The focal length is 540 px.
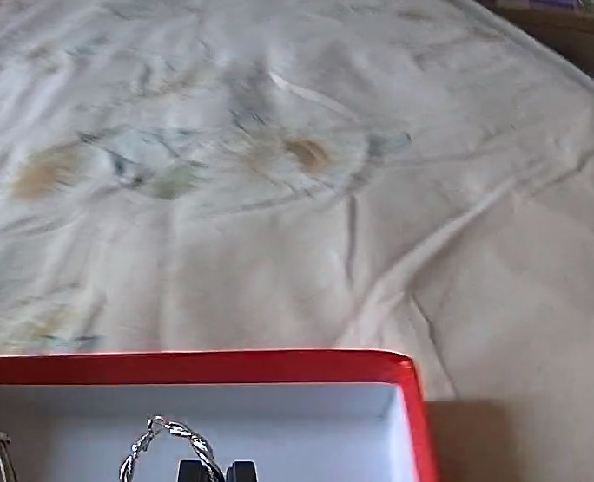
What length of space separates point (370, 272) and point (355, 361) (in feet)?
0.259

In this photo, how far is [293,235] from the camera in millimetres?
289

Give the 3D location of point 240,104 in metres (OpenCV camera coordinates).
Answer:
(-0.047, -0.121, 0.460)

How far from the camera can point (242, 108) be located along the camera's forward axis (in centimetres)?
45.2

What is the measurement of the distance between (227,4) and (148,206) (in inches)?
26.10

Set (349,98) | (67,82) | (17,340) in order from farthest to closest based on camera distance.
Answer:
(67,82) > (349,98) > (17,340)

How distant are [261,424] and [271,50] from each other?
50.8 centimetres

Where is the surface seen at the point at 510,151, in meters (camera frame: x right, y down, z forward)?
(0.154, -0.069, 0.362)

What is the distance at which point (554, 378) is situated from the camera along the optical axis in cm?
19.8

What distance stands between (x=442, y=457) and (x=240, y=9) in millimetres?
809

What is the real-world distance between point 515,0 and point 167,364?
155.5 cm

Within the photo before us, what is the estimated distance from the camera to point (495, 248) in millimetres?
267

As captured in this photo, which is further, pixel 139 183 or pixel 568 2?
pixel 568 2

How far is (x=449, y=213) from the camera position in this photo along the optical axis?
29.7cm

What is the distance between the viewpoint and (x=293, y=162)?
0.363 m

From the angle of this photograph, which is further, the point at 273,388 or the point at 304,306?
the point at 304,306

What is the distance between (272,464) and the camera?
187 mm

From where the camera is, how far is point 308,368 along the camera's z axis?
0.609 feet

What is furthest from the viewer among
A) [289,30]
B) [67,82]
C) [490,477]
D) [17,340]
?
[289,30]

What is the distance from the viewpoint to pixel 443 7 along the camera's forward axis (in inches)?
31.87

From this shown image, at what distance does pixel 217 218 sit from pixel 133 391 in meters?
0.141

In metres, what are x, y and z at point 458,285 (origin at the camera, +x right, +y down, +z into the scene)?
(0.076, 0.019, 0.245)

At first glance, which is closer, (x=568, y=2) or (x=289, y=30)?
(x=289, y=30)
